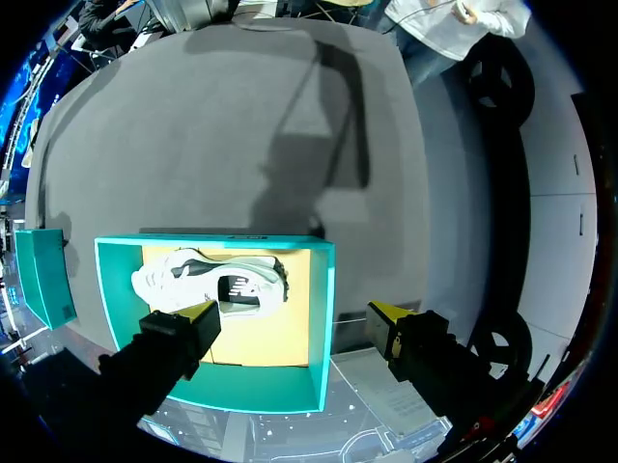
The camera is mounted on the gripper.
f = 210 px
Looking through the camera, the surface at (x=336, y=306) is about 0.391 meters away.
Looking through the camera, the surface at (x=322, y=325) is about 0.273 meters away.
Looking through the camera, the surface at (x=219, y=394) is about 0.269 meters away.
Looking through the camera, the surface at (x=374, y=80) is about 0.376 meters away.
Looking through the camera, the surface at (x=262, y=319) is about 0.368 meters away.
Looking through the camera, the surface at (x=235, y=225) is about 0.359 meters away.
